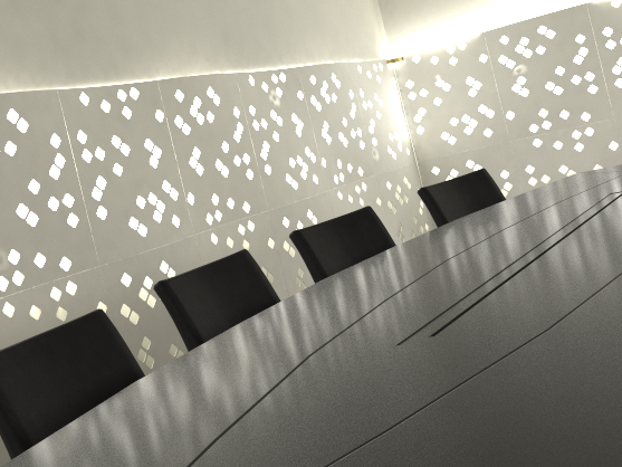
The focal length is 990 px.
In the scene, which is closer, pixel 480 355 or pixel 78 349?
pixel 480 355

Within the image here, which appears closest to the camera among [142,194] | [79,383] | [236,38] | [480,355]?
[480,355]

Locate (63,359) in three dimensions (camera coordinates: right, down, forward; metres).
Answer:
(-0.51, 0.26, 2.03)

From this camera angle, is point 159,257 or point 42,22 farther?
point 159,257

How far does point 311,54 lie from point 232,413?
13.4ft

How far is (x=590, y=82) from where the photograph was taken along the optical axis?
5525 mm

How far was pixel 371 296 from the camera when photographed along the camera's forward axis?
212 centimetres

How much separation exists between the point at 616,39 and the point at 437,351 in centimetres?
436

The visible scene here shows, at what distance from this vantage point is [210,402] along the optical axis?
4.92 feet

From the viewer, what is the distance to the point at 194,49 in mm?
4358

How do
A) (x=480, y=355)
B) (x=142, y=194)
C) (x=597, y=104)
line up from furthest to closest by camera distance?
1. (x=597, y=104)
2. (x=142, y=194)
3. (x=480, y=355)

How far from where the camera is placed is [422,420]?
3.84 feet

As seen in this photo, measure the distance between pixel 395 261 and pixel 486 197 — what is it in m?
1.37

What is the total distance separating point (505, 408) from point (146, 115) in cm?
297

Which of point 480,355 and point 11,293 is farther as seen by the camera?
point 11,293

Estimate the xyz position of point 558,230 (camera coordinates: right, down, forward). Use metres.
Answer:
(0.60, -0.01, 2.45)

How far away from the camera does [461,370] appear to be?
1352mm

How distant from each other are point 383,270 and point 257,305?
44 cm

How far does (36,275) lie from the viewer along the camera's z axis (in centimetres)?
329

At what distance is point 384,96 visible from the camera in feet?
19.3

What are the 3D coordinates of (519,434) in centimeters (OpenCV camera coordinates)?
(21, 20, 105)

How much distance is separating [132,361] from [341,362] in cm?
74

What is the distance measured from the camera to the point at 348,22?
5756 mm
